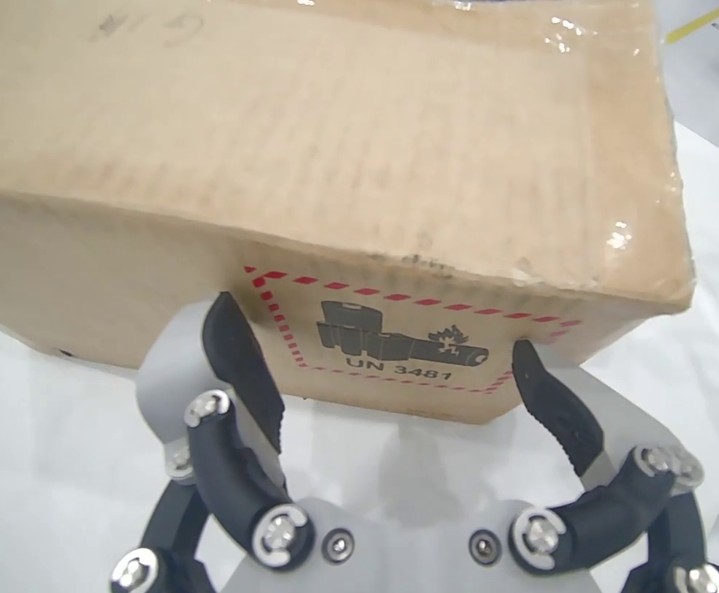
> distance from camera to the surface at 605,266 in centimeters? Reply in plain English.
The camera sees the surface at 605,266 at a depth of 7.9 cm.
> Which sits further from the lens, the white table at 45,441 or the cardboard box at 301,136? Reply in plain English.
Comparing the cardboard box at 301,136 with the white table at 45,441, the object at greater depth is the white table.
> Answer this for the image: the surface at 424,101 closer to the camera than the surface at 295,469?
Yes
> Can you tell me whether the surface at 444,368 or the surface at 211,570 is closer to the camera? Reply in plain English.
Checking the surface at 444,368 against the surface at 211,570, the one with less depth is the surface at 444,368.
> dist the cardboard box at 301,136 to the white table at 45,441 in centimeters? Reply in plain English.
Straight-line distance, the cardboard box at 301,136 to the white table at 45,441: 24.5 cm.
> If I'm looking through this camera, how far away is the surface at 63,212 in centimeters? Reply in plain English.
Along the camera's viewing axis, the surface at 63,212 is 9.9 cm out.
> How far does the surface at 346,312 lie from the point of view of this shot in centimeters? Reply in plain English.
From the lens, the surface at 346,312 is about 11.2 cm away.
